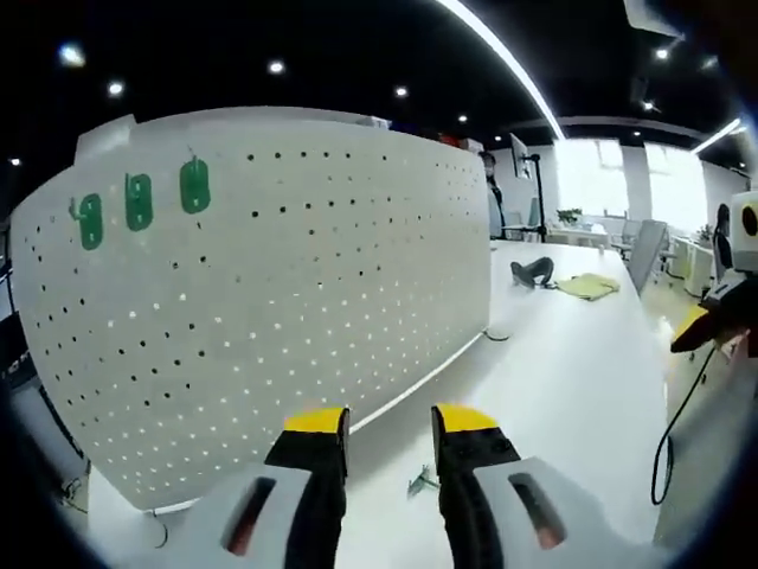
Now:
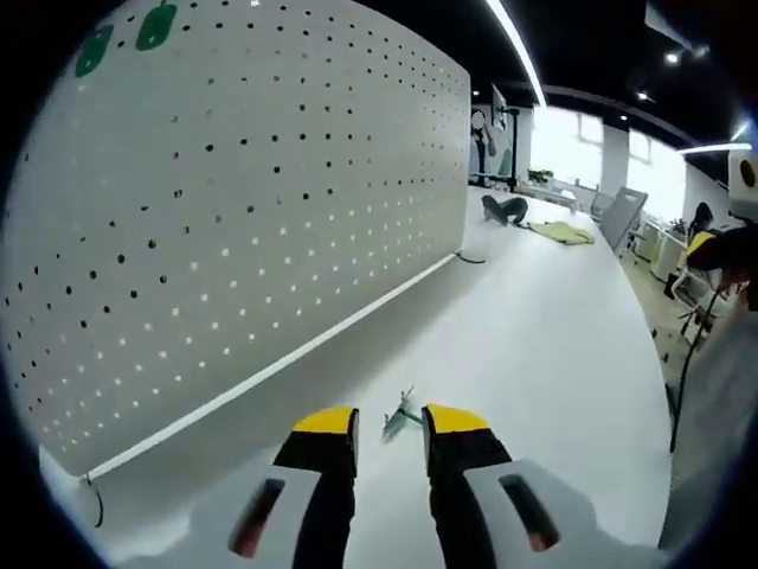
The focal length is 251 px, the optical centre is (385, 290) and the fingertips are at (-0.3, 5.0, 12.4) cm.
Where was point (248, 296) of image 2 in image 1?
[281, 391]
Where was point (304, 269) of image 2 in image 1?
[328, 367]
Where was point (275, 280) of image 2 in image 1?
[303, 378]
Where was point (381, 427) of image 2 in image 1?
[406, 490]
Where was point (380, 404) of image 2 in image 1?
[405, 473]
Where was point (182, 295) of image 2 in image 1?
[229, 389]
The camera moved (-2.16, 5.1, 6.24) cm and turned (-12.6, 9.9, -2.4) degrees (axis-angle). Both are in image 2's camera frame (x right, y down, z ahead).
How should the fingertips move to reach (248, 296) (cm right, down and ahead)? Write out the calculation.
Same point in image 1: (281, 391)
Lens distortion: too large to triangulate
Depth by eye ≈ 17.9 cm
Right of the camera ≈ -11.0 cm
Down from the camera ≈ 0.5 cm
From the fingertips = (right, down, depth) - fingertips = (-11.0, 0.5, 17.9) - (-0.3, 5.0, 12.4) = (-10.7, -4.5, 5.5) cm
Is that point where the fingertips would close? no
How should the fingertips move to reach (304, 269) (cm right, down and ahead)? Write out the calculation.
Same point in image 1: (328, 367)
Lens distortion: too large to triangulate
Depth by eye ≈ 21.7 cm
Right of the camera ≈ -7.3 cm
Down from the camera ≈ -1.8 cm
From the fingertips = (right, down, depth) - fingertips = (-7.3, -1.8, 21.7) - (-0.3, 5.0, 12.4) = (-7.0, -6.8, 9.3) cm
Is that point where the fingertips would close? no
